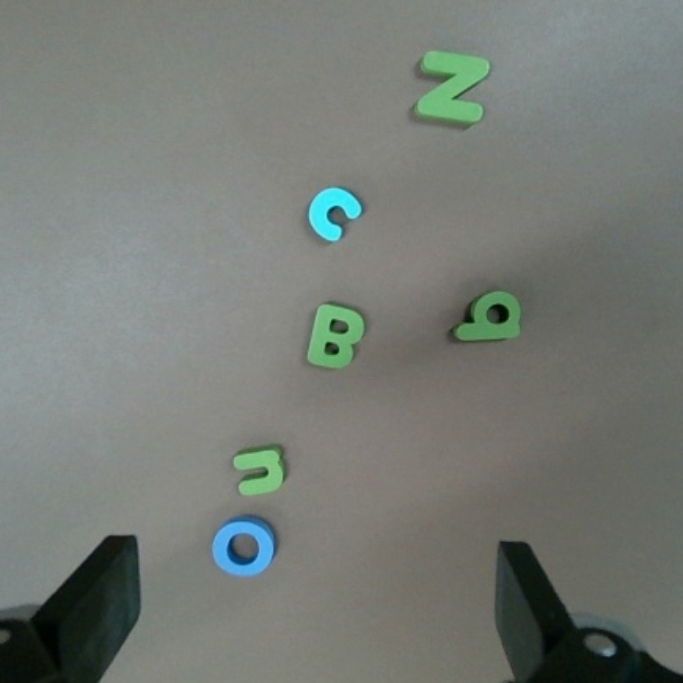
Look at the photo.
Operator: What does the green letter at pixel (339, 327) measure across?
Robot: 2.3 cm.
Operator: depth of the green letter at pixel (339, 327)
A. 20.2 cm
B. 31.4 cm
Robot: B
